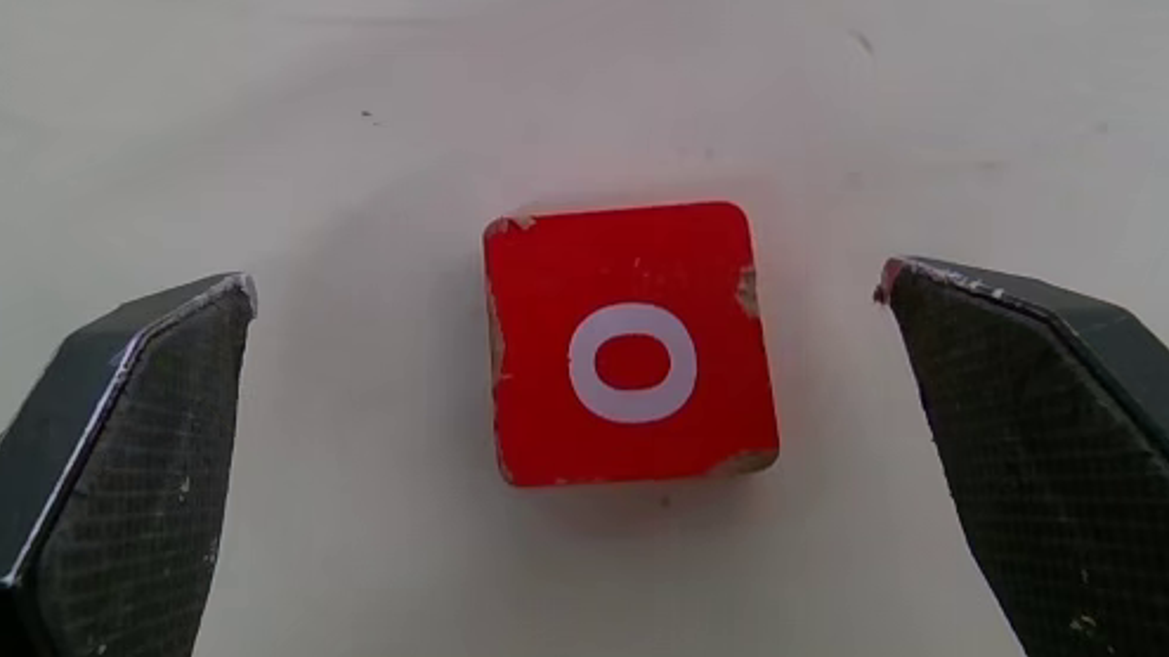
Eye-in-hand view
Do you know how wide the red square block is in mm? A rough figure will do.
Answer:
approx. 30mm
